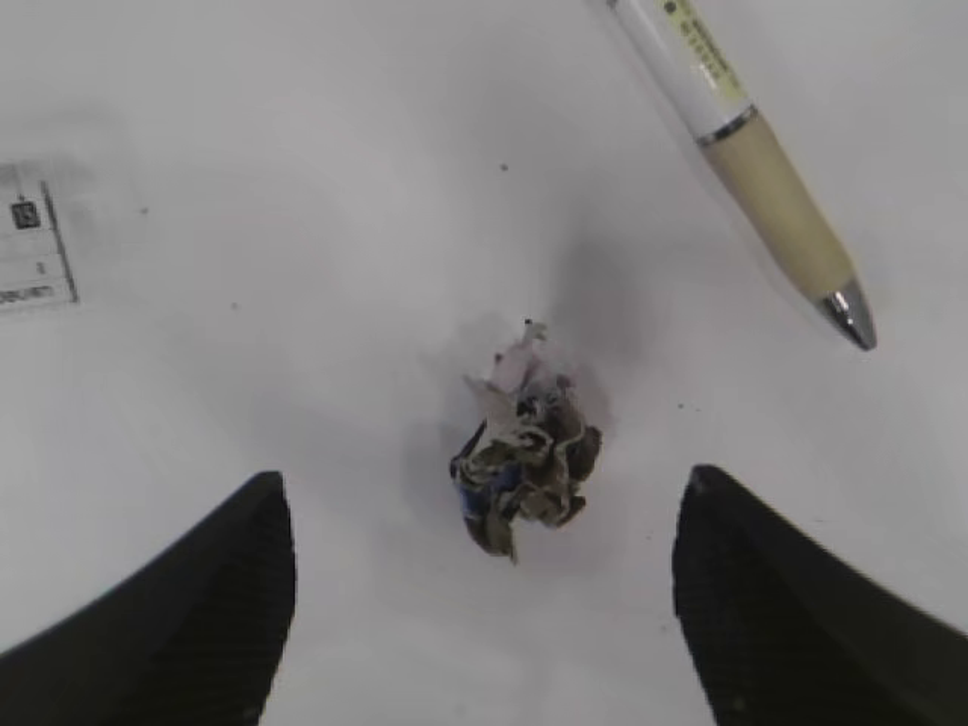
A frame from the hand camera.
Input: If this image were displayed mirrored, would the cream-barrelled pen at (667, 31) show up on the left or right half?
Output: Left
Input: If someone wants the gripper to touch the beige grip at (750, 162), which way, right or left, should they move it in the camera's view?
Output: Right
Input: Where would the beige grip at (750, 162) land, top or bottom, once the image is given a quarter-turn clockwise?
Output: Bottom
Input: In top-left-origin pixel coordinates, is the y of the beige grip at (750, 162) minus the y of the cream-barrelled pen at (667, 31) negative or positive?
Output: Positive
